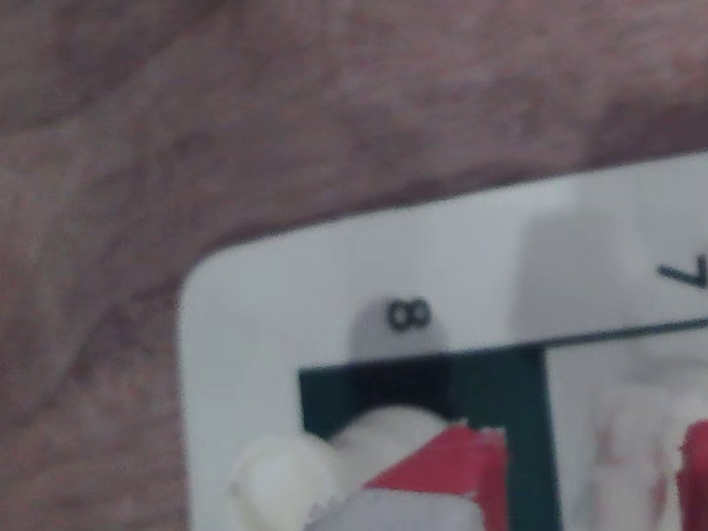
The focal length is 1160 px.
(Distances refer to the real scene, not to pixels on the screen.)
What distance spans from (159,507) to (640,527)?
0.078 metres

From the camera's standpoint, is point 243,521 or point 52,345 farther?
point 52,345

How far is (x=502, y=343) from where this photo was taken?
0.499 ft

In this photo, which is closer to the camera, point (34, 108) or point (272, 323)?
point (272, 323)

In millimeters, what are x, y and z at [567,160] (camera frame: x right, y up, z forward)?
(28, 14, 152)

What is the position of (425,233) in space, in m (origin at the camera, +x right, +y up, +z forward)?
(0.010, 0.004, 0.159)

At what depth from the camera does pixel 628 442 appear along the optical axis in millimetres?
142

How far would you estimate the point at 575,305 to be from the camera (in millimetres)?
148

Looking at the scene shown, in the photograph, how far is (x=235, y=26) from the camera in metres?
0.181

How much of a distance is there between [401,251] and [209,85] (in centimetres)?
4.6

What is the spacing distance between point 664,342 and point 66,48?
0.120 metres

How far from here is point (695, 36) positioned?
14.5 cm

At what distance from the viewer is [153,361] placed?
18.1 centimetres

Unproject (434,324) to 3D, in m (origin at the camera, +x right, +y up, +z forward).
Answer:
(0.011, -0.008, 0.157)

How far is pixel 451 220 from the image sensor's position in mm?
158

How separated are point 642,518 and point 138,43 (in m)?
0.114

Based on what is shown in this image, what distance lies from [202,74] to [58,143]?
0.034m

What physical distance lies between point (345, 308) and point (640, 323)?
4.3 centimetres

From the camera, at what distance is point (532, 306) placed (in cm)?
15.1

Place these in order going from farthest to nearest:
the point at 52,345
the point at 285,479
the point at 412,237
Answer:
the point at 52,345 > the point at 412,237 > the point at 285,479

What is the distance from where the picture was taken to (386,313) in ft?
0.527

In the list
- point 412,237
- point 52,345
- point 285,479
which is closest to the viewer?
point 285,479
